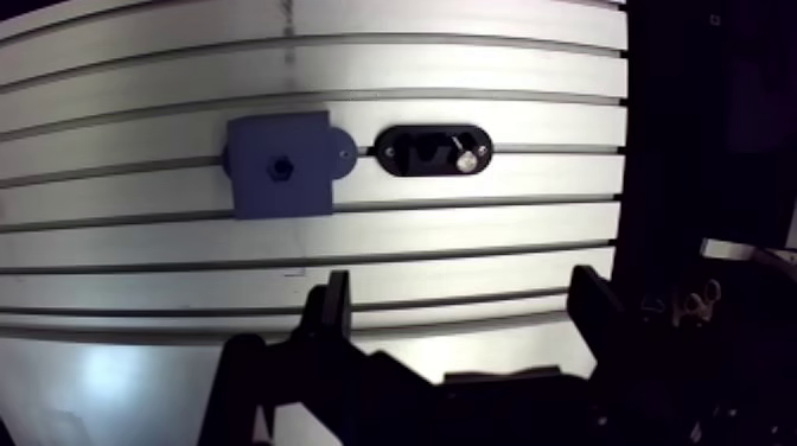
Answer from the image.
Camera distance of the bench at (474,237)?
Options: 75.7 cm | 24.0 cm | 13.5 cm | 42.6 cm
42.6 cm

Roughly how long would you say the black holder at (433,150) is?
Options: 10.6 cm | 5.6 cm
10.6 cm

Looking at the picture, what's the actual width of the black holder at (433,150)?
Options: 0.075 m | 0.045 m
0.045 m

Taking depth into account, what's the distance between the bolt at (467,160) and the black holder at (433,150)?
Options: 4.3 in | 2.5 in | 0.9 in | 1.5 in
1.5 in

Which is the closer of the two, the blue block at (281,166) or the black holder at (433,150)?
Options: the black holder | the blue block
the blue block

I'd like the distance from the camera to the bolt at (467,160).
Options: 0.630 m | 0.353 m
0.353 m

